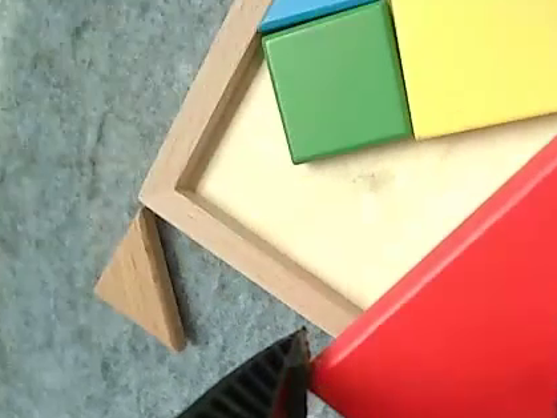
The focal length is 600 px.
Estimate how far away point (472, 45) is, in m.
0.152
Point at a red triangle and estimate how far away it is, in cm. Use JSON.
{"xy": [477, 368], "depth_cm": 11.9}
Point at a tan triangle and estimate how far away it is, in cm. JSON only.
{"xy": [146, 281], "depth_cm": 19.2}
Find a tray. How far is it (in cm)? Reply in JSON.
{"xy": [245, 260], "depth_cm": 18.3}
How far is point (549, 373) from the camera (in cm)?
11.9
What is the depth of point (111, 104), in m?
0.189
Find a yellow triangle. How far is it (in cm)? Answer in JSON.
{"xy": [504, 41], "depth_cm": 15.0}
